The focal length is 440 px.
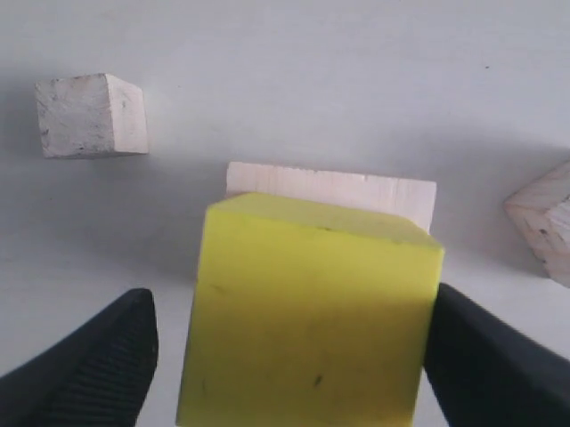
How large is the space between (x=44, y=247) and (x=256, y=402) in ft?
0.701

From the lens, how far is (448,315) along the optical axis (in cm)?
10.3

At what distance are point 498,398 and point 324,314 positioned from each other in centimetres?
4.0

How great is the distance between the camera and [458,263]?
0.792ft

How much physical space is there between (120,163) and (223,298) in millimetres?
176

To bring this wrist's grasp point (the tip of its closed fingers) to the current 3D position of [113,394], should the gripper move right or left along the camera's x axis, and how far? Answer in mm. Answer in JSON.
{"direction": "left", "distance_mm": 38}

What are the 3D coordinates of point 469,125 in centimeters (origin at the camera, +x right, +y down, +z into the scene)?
(9.9, -3.8, 23.6)

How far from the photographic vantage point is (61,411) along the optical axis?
7.3cm

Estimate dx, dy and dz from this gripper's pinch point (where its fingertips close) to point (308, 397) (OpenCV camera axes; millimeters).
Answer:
(5, 16, -10)

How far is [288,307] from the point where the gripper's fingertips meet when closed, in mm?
12

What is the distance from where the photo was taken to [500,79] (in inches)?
9.14

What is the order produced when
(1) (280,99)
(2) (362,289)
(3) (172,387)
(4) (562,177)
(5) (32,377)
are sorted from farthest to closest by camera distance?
(3) (172,387), (1) (280,99), (4) (562,177), (2) (362,289), (5) (32,377)

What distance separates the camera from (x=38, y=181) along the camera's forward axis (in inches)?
10.60

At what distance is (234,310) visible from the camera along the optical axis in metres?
0.111

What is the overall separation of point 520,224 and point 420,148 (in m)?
0.063

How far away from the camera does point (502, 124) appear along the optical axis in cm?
23.4

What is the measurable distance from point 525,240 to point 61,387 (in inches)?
9.14

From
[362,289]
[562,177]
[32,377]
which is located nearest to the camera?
[32,377]

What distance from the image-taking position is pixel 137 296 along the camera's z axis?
109mm

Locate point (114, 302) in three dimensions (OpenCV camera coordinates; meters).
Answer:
(-0.041, 0.026, 0.107)

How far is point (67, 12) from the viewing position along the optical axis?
259 mm

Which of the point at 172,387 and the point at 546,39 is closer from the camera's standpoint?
the point at 546,39

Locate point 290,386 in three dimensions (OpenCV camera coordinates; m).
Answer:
(0.002, 0.047, 0.111)

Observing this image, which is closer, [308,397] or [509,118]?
[308,397]

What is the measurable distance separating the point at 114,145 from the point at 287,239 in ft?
0.469

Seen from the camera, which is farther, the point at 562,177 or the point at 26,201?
the point at 26,201

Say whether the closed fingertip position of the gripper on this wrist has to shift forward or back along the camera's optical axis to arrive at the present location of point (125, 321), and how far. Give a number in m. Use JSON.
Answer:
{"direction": "back", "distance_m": 0.021}
